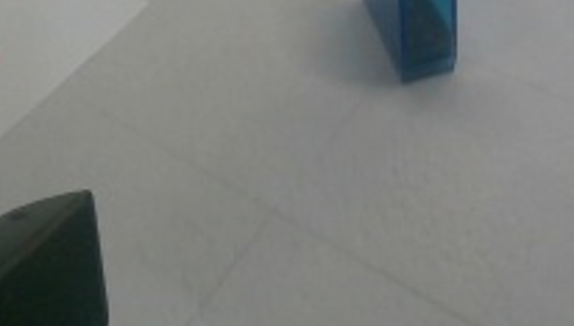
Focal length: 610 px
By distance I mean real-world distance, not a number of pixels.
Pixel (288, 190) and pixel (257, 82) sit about 50 millimeters from each other.
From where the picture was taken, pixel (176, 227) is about 208 millimeters away.
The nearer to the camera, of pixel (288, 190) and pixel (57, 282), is pixel (57, 282).
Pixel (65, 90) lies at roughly 248 millimeters from the camera.
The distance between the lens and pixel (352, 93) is 227 millimeters.
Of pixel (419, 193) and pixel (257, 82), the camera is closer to pixel (419, 193).
